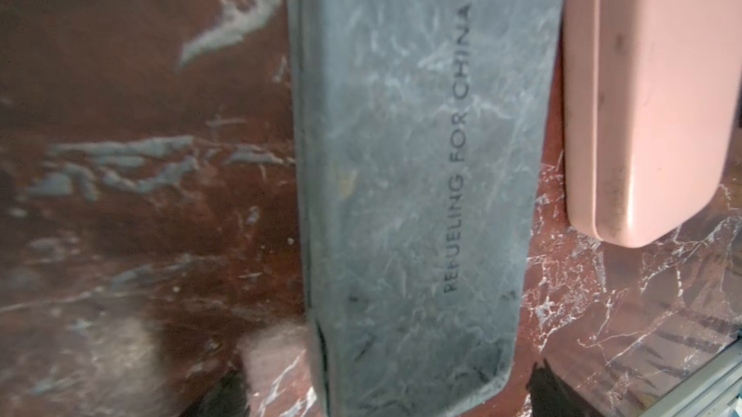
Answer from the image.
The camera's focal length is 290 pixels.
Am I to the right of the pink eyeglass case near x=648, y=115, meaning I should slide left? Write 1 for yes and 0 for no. 0
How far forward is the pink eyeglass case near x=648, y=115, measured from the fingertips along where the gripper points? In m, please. 0.046 meters
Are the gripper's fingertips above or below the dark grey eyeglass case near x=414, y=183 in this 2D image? below
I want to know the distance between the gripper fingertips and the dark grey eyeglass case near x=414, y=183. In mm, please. 64 millimeters
